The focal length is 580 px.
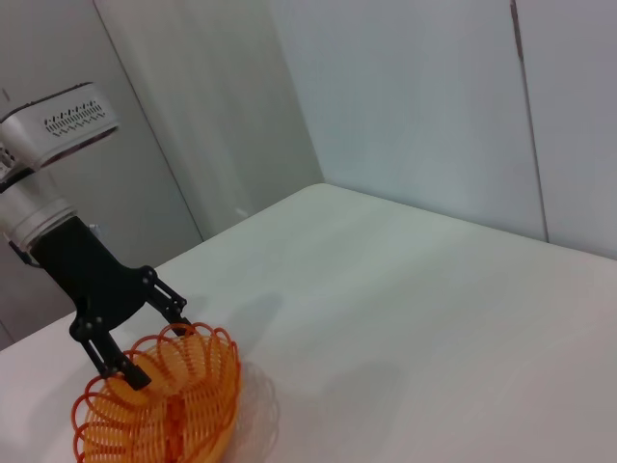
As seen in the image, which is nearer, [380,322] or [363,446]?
[363,446]

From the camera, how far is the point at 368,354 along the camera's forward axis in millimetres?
514

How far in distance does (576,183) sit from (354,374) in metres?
0.256

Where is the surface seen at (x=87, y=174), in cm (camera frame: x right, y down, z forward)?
(-63.3, -16.5, 163.6)

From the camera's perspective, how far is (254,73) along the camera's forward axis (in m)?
1.142

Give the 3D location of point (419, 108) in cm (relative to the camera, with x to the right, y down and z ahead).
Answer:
(11.4, -13.6, 63.7)

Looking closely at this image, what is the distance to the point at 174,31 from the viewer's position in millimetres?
1311

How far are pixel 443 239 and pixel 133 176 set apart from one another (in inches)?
49.28

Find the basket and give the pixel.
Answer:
[178,410]

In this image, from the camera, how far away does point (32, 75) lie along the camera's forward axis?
151.2 centimetres

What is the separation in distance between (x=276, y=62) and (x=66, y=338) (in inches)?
24.13

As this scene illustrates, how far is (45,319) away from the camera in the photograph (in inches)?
66.70

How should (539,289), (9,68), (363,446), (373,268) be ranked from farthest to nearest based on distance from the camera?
(9,68) > (373,268) > (539,289) > (363,446)

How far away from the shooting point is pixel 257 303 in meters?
0.643

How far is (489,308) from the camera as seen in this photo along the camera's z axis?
0.525 m

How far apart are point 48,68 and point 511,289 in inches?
55.04

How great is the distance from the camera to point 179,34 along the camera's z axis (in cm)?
130.2

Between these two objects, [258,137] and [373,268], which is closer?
[373,268]
